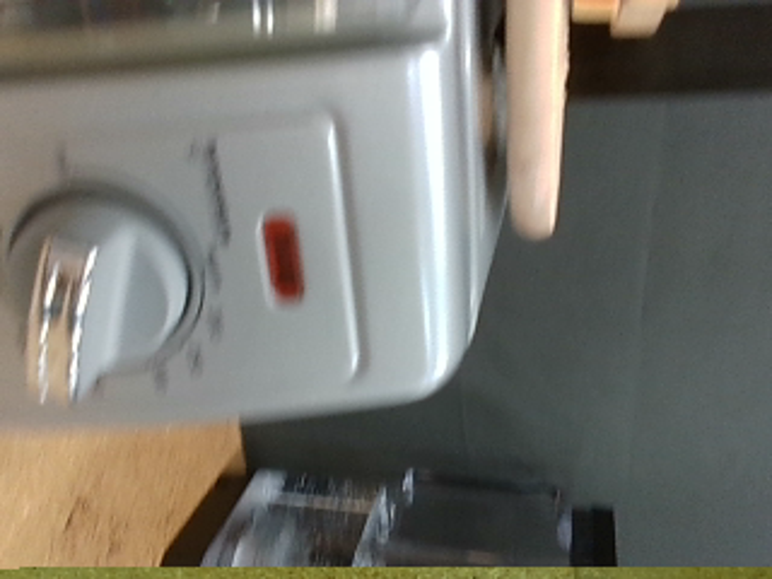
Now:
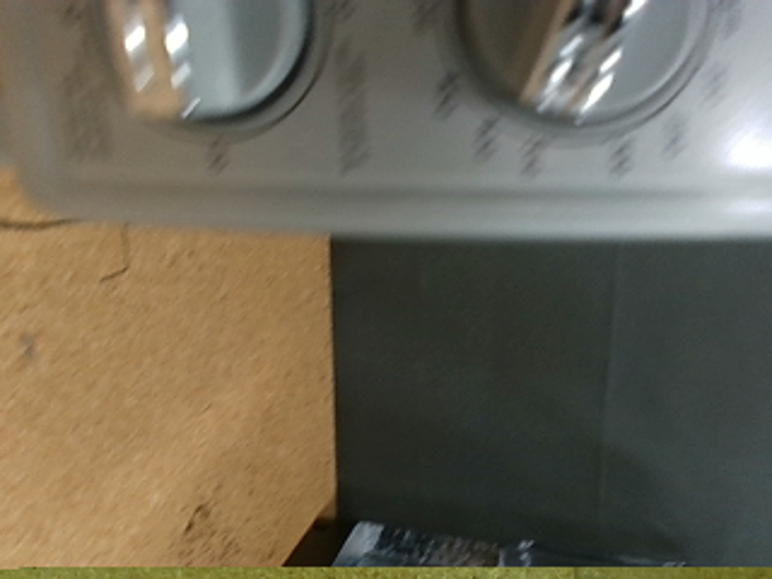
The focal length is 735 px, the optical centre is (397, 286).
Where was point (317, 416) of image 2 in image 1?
hidden
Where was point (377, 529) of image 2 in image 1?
[280, 475]
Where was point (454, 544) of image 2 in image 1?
[347, 483]
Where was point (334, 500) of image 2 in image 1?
[240, 452]
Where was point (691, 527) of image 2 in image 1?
[544, 452]
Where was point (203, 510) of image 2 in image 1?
[84, 502]
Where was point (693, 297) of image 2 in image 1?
[519, 264]
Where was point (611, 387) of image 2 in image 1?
hidden
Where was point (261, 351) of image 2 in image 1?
hidden
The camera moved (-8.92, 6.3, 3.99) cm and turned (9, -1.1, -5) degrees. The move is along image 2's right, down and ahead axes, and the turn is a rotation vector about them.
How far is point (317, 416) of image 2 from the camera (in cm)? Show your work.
Match in image 1: hidden, so can't triangulate
Depth by eye: about 51.1 cm
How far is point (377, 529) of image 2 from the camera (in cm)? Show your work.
Match in image 1: (280, 475)
Lens distortion: small
Without the rotation = (280, 475) rotated by (-9, 1.1, 5) degrees = (266, 592)
Disparity in x = 266 - 377 = -111 px
Pixels from centre = 266 - 397 = -131 px
Depth = (focal length * move right - pixels from centre * move ahead) / disparity = (735 * (-8.92) - (-131) * 3.99) / (-111) = (-6556.2 - (-522.69)) / (-111) = -6033.51 / (-111) = 54.4 cm
